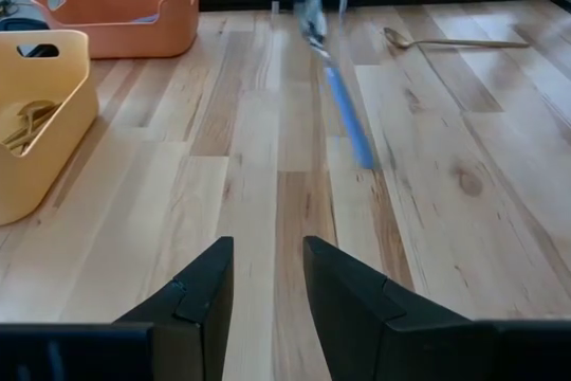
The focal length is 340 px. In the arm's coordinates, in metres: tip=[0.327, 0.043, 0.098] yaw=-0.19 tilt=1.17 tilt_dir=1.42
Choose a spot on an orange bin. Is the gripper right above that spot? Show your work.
Orange bin: at (135, 28)
Spot straight below the gripper: (274, 377)
Offset right in the image ≈ -0.146 m
Offset up in the image ≈ 0.385 m
Image right, in the arm's axes = (cos(yaw), sin(yaw)) = (cos(-0.19), sin(-0.19)) = (0.982, -0.189)
Image up, in the arm's axes = (-sin(yaw), cos(yaw)) = (0.189, 0.982)
Move = offset right * image right + offset up * image up = -0.146 * (0.982, -0.189) + 0.385 * (0.189, 0.982) = (-0.071, 0.406) m
New position = tip + move = (0.327, 0.043) + (-0.071, 0.406) = (0.256, 0.449) m
Distance to move = sqrt((-0.071)^2 + 0.406^2) = 0.412 m
Lined up (within 0.02 m)? 0.412 >= 0.02, so no
